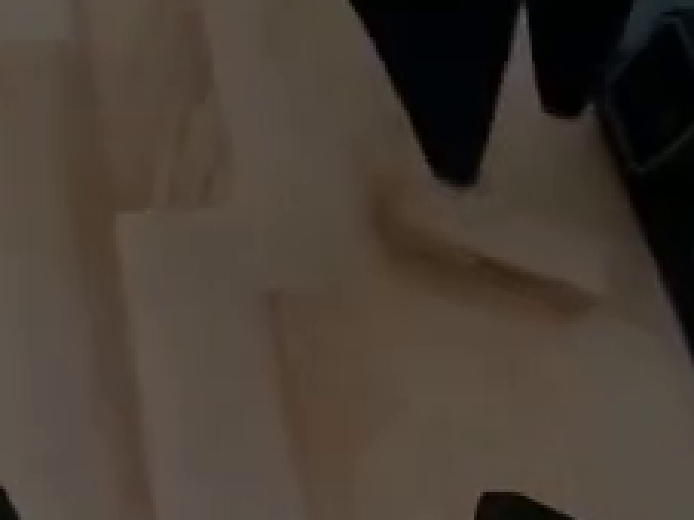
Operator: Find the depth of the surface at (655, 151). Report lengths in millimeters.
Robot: 387 millimeters
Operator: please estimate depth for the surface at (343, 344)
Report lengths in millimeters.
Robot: 342 millimeters
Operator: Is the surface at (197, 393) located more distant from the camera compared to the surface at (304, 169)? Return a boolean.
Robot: false
